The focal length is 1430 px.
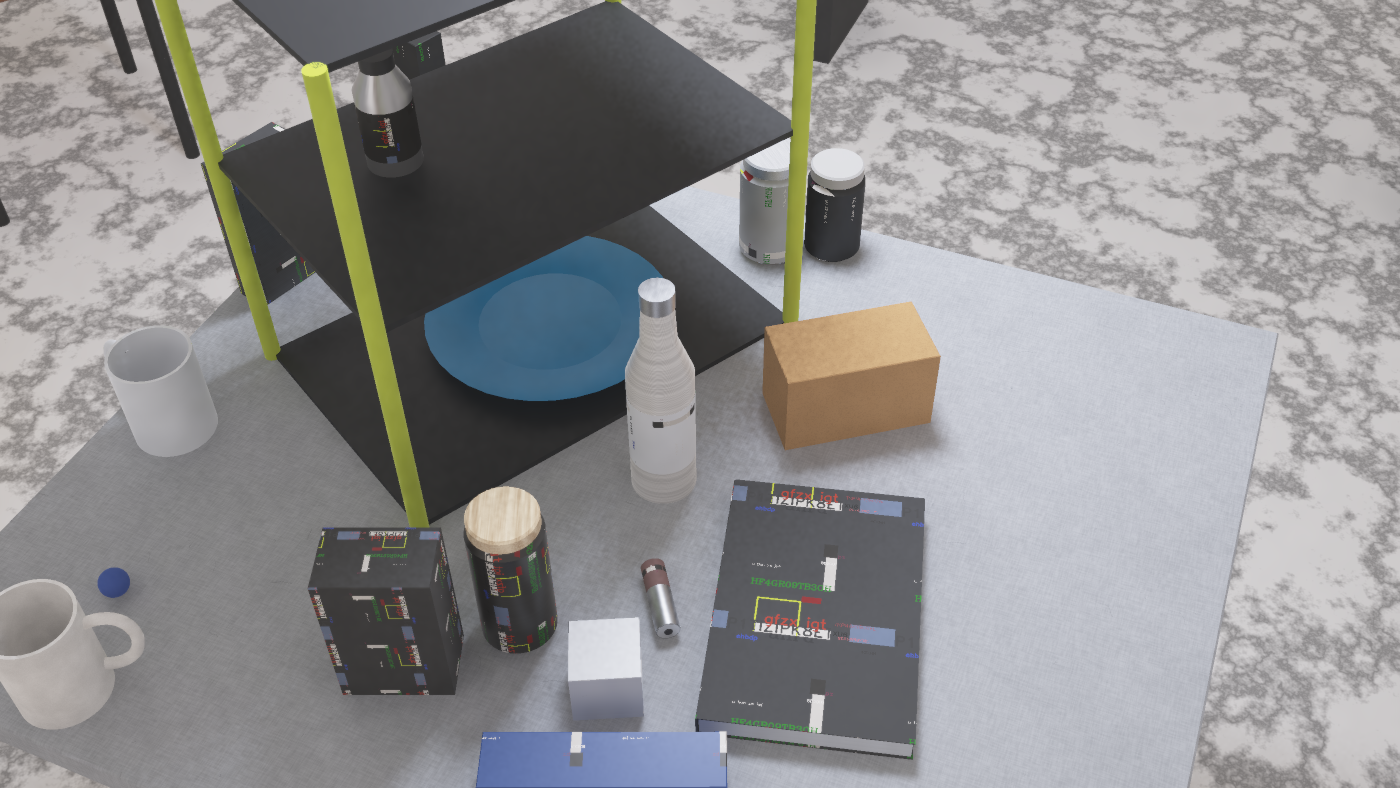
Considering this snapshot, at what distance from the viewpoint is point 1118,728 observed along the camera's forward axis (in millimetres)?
1133

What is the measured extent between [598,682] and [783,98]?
2.12 metres

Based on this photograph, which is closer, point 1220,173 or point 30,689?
point 30,689

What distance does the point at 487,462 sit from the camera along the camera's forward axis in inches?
52.31

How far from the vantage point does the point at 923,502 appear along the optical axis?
1269mm

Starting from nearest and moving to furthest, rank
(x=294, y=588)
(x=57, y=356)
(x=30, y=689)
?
(x=30, y=689) → (x=294, y=588) → (x=57, y=356)

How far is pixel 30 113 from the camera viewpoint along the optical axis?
3.01 metres

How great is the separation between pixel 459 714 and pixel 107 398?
60.08 inches

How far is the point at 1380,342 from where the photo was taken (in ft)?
8.17

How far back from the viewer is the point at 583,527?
1282 mm

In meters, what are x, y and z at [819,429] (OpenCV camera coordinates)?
(0.111, 0.033, 1.335)

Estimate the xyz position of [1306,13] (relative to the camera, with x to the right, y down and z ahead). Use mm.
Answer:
(1378, -865, 3255)

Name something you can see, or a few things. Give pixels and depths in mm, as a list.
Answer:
- block (605, 669): 1109 mm
- book (816, 620): 1181 mm

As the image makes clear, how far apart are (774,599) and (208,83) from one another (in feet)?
7.72

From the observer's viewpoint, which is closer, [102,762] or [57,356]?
[102,762]

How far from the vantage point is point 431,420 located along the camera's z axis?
1367mm

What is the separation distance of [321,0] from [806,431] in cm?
58.1

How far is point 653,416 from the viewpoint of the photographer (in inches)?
48.02
